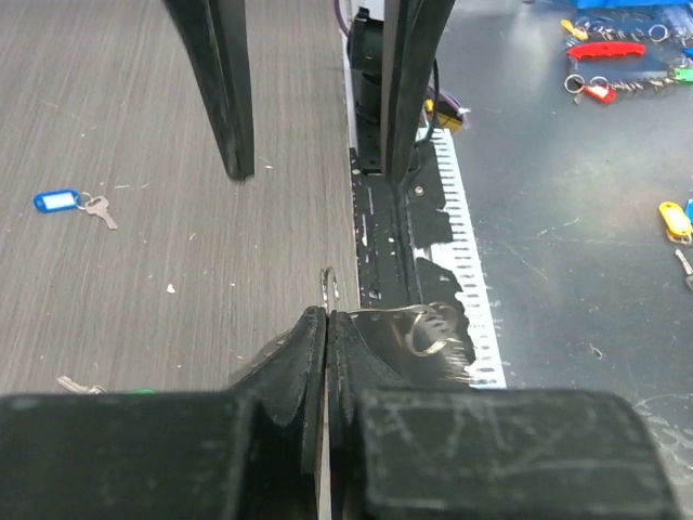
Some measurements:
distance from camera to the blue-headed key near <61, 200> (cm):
50.8
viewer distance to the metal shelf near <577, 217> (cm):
53.0
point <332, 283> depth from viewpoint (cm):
47.8
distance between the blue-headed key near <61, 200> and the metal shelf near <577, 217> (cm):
57.7
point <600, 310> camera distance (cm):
47.2
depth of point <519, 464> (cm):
3.2
